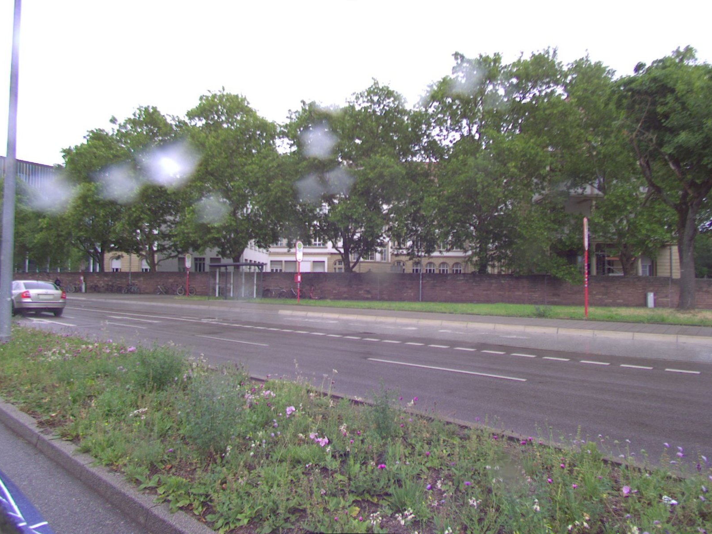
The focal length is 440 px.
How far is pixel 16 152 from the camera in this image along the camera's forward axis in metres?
8.93

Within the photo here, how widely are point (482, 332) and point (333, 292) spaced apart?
77.3 ft

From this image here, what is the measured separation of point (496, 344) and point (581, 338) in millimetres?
3212

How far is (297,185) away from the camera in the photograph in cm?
3252

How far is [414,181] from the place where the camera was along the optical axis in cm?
3668

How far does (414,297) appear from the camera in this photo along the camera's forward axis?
36129 millimetres

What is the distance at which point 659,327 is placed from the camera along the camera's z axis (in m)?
13.6

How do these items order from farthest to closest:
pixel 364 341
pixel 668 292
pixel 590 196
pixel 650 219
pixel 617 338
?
pixel 590 196
pixel 668 292
pixel 650 219
pixel 617 338
pixel 364 341

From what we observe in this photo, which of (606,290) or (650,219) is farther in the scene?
(606,290)

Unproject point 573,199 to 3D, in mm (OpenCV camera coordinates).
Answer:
(21626, -6552, 44233)

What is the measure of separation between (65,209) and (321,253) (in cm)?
3565

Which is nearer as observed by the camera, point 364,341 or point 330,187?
point 364,341

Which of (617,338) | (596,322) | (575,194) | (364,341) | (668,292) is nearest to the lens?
(364,341)

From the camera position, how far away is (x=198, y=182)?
125 feet

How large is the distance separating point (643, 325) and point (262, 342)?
11962 millimetres

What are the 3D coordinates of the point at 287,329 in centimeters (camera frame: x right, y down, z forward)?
(-235, 209, 1529)

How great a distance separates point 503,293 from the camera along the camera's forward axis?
115 ft

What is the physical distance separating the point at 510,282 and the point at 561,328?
72.6 feet

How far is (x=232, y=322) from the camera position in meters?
18.0

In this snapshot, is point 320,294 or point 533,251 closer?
point 533,251

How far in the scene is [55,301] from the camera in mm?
16559

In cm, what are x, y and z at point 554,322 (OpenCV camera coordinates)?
(676, 185, 1515)

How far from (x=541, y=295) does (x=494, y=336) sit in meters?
23.5
